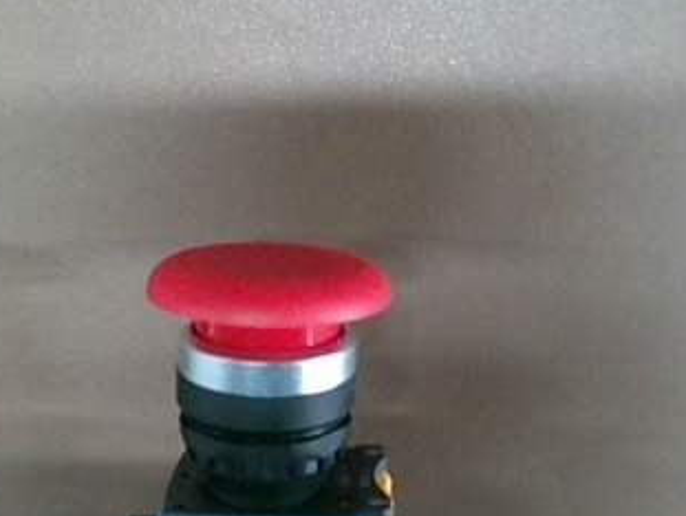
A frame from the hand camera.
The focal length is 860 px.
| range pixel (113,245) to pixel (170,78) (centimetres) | 3.6 |
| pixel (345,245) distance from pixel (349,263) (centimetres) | 2.8 |
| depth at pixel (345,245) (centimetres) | 17.2 |
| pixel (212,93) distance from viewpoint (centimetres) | 16.8 |
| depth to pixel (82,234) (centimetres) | 17.6 |
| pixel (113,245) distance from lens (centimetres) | 17.6 |
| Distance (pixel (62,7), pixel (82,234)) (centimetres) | 4.5 |
